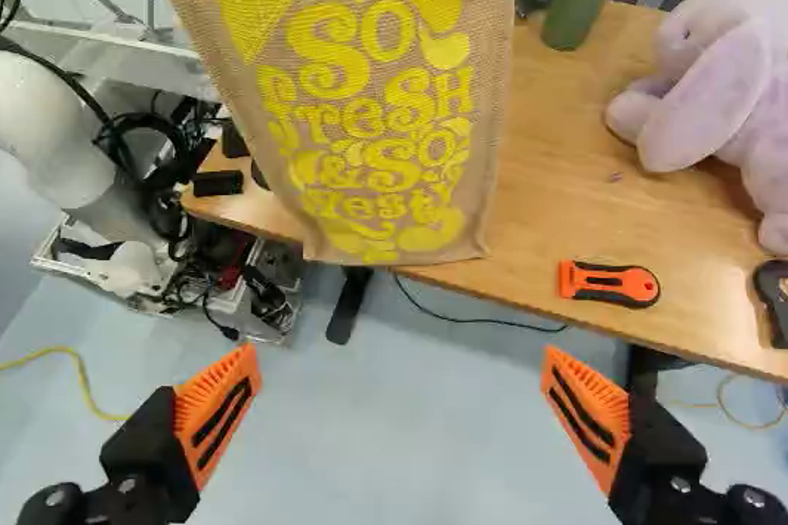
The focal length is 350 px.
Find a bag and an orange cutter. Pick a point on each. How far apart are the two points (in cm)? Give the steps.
Bag: pixel (392, 105), depth ≈ 25.4 cm
Orange cutter: pixel (611, 283), depth ≈ 39.8 cm
Difference across the image ≈ 27.8 cm
Depth difference = 39.8 - 25.4 = 14.4 cm
Total distance = sqrt(difference across the image^2 + depth difference^2) = sqrt(27.8^2 + 14.4^2) = 31.3 cm
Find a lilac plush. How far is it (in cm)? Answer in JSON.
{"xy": [742, 111], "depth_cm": 36.3}
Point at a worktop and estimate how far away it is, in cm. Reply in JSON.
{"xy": [547, 215], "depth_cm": 45.1}
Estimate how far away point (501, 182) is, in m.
0.47
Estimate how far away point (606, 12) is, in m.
0.61
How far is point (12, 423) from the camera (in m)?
1.05
